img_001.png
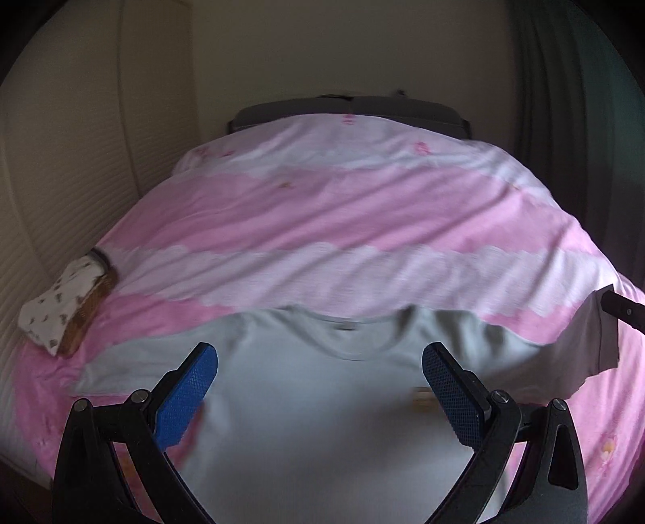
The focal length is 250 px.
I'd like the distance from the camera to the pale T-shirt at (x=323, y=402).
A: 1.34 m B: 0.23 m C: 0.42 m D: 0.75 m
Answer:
B: 0.23 m
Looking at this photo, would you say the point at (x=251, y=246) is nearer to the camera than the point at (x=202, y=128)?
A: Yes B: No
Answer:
A: Yes
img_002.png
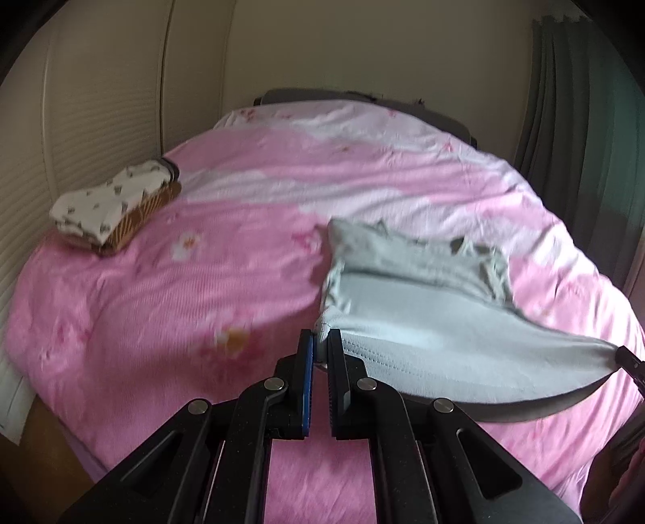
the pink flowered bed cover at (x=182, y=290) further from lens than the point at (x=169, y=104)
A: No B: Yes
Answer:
A: No
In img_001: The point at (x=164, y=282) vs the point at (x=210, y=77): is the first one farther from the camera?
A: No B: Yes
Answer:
A: No
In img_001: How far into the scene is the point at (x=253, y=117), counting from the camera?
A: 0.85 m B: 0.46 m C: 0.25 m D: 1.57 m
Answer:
D: 1.57 m
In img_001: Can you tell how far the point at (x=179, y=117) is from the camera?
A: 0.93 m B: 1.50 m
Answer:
B: 1.50 m
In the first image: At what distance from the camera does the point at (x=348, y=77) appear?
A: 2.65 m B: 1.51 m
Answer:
B: 1.51 m
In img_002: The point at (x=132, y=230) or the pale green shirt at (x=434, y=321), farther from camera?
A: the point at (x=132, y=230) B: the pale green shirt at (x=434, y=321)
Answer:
A: the point at (x=132, y=230)
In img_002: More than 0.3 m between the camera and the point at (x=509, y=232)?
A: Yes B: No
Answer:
A: Yes
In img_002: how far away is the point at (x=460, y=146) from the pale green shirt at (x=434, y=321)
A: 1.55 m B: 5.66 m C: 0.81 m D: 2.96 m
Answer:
C: 0.81 m
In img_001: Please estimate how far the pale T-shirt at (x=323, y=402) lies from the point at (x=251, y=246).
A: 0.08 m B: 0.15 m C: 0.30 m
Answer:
C: 0.30 m
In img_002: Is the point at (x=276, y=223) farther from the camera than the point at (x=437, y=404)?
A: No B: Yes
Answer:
B: Yes
